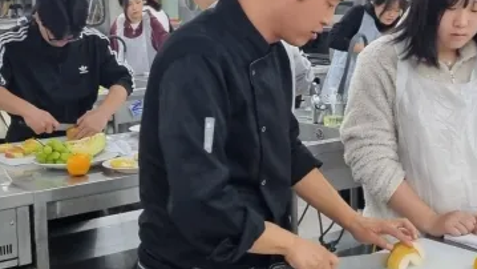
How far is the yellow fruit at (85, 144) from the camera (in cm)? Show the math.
Edges: (70, 150), (106, 141)
True size ≈ 13.9 cm
Size in pixels = √((106 - 70)² + (150 - 141)²) = 37 px
Focal length ≈ 780 px
Depth = focal length × true size / size in pixels = 780 × 13.9 / 37 = 293.0 cm
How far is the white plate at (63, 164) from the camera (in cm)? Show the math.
Edges: (35, 164), (120, 154)
True size ≈ 30.5 cm
Size in pixels = √((120 - 35)² + (164 - 154)²) = 86 px
Depth = focal length × true size / size in pixels = 780 × 30.5 / 86 = 276.6 cm
